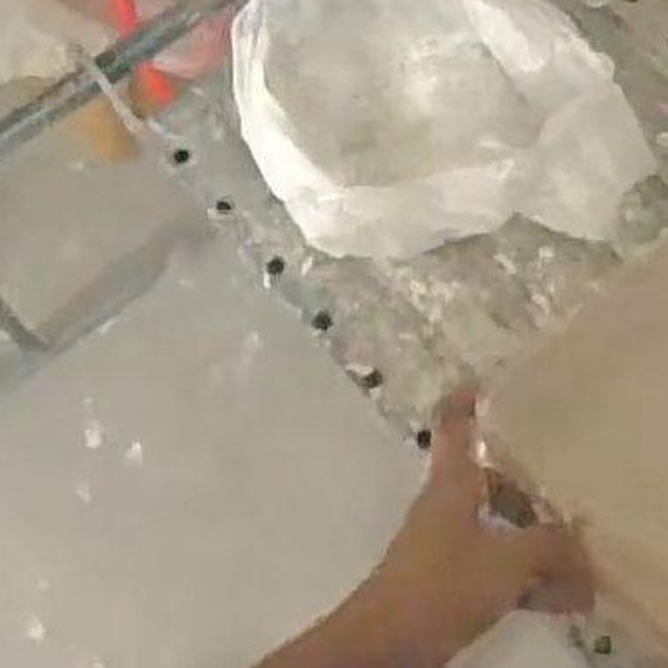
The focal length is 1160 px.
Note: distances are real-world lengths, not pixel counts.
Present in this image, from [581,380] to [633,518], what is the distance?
0.281ft

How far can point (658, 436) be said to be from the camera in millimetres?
710

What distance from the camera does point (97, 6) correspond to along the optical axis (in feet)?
4.758

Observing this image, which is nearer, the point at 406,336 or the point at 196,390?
the point at 406,336

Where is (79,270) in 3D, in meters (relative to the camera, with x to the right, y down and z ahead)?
(-0.380, -0.097, 1.724)

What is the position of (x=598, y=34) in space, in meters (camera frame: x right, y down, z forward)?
(0.194, -0.219, 0.830)

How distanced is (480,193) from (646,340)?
132mm

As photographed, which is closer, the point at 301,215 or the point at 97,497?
the point at 301,215

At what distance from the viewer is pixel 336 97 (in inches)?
31.64

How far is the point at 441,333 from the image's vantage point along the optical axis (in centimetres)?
77.1

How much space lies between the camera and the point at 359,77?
81.4 centimetres

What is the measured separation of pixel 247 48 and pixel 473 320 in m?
0.239

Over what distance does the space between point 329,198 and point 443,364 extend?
0.462 ft

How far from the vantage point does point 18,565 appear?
1529 mm

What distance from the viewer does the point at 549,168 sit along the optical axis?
70.1 cm

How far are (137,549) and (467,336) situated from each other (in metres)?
0.903

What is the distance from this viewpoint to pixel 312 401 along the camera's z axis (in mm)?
1597

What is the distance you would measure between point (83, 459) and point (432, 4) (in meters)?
0.973

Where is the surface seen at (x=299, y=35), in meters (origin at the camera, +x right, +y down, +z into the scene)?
(-0.021, -0.187, 0.708)

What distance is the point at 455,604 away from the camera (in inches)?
22.62
